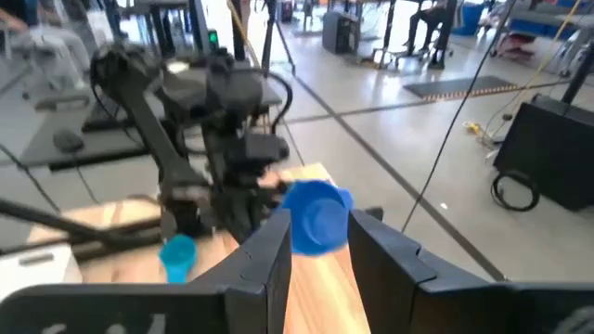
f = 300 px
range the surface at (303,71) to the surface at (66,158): 3.88 m
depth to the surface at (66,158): 0.87 m
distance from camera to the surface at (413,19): 4.68 m
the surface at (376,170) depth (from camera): 2.45 m
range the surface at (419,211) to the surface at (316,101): 1.93 m
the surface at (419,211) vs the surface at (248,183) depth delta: 1.68 m
